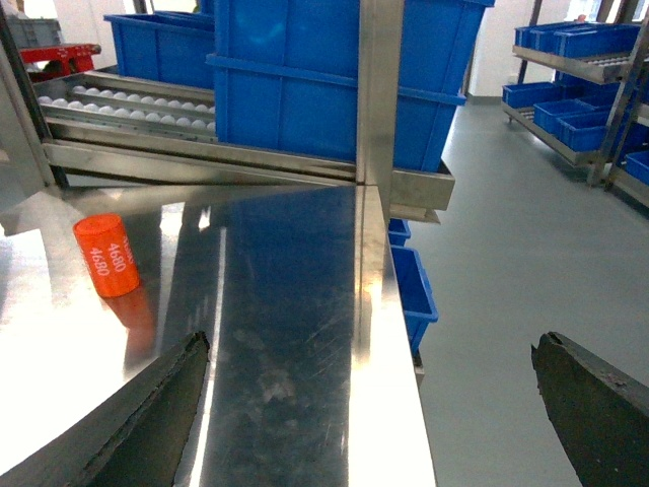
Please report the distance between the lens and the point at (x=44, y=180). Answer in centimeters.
Its depth is about 75.5 cm.

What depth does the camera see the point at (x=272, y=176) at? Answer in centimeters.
That's 75.9 cm.

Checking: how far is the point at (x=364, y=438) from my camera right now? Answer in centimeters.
The camera is 30.6 cm from the point at (x=364, y=438).

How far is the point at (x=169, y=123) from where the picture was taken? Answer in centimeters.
Somewhere near 94.7 cm.

